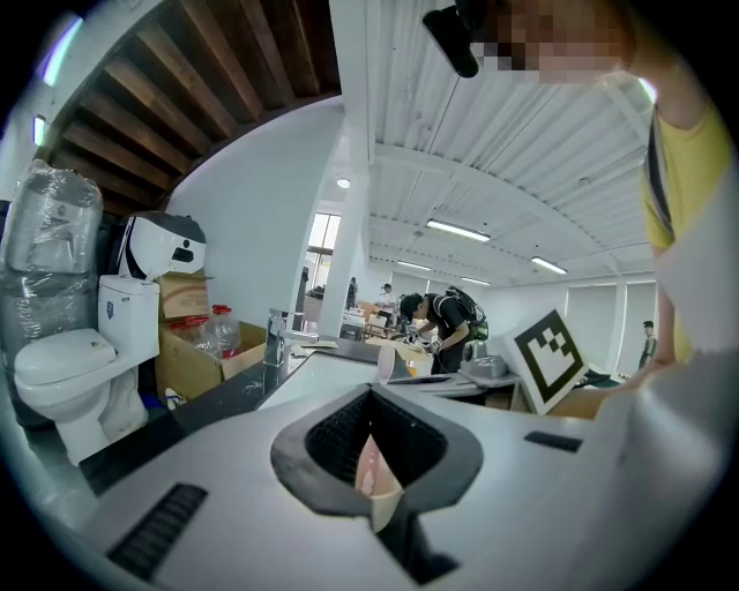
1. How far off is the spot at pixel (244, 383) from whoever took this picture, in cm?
Approximately 34.4 centimeters.
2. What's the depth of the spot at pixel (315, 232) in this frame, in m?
Looks like 5.222 meters.
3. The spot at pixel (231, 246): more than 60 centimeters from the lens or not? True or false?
true
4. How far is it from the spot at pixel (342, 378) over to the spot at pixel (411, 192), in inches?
Just about 110.7 inches.
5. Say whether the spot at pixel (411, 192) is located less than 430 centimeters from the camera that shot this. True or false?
true
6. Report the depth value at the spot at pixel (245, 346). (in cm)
The camera is 111.6 centimeters from the spot at pixel (245, 346).
